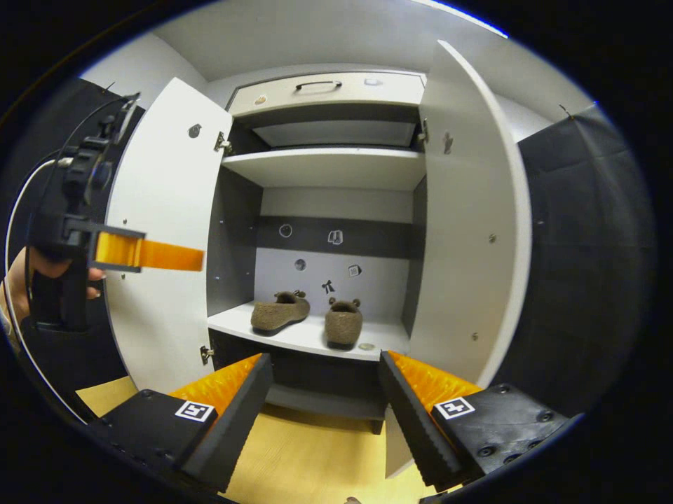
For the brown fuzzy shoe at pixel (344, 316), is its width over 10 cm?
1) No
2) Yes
1) No
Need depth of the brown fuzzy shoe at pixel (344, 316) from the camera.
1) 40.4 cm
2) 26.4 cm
1) 40.4 cm
